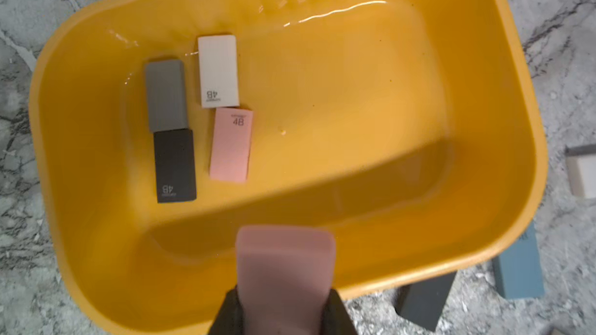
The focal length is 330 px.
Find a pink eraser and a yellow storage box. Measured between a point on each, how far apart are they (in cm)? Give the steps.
Pink eraser: pixel (284, 278), depth ≈ 8.0 cm
Yellow storage box: pixel (517, 64), depth ≈ 15.1 cm
Difference across the image ≈ 12.5 cm
Depth difference = 15.1 − 8.0 = 7.1 cm
Total distance = √(difference across the image² + depth difference²) = √(12.5² + 7.1²) = 14.4 cm
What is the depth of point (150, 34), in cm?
19.9
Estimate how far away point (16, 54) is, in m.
0.23
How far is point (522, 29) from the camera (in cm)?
21.2
